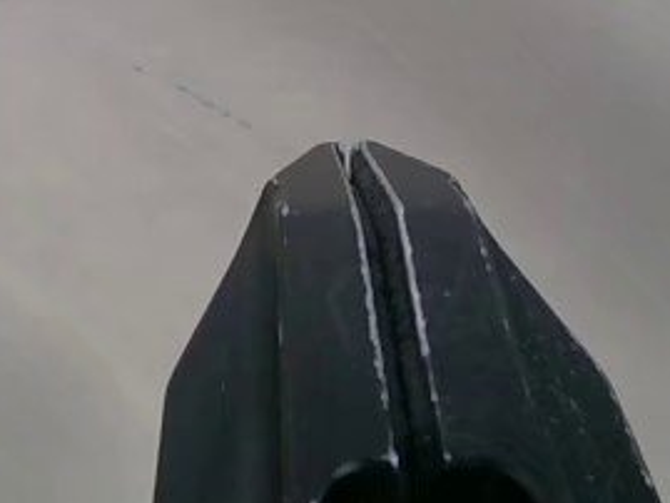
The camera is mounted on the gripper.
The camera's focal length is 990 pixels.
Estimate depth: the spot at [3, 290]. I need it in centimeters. 17.3 centimeters
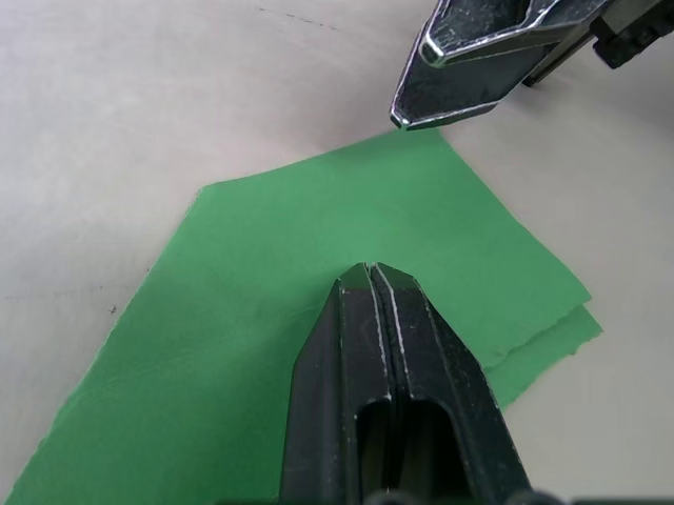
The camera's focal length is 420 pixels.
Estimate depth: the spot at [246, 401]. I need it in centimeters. 8.6 centimeters
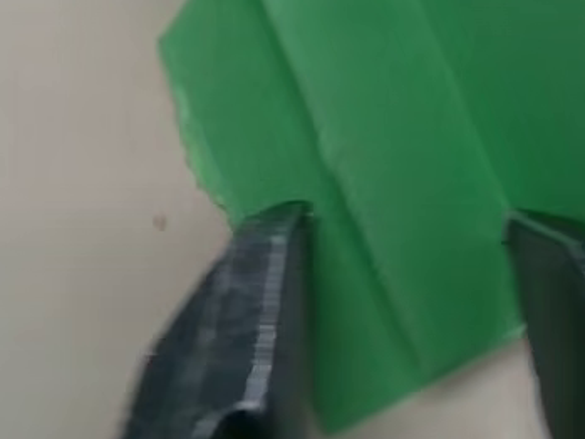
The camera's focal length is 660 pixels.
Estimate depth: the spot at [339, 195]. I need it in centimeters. 10.5 centimeters
